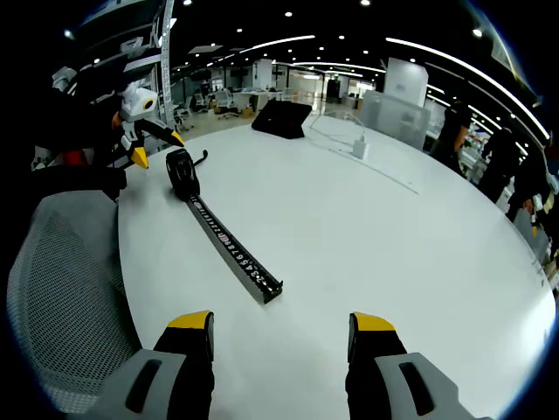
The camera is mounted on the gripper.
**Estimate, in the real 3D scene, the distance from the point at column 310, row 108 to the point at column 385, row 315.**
616 mm

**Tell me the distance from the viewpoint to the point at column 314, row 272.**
208 mm

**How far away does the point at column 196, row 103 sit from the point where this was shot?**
3948 mm

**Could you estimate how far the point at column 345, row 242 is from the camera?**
240 mm

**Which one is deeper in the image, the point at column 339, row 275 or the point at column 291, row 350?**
The point at column 339, row 275

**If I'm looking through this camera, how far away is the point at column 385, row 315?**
163 mm

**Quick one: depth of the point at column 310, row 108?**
541 mm

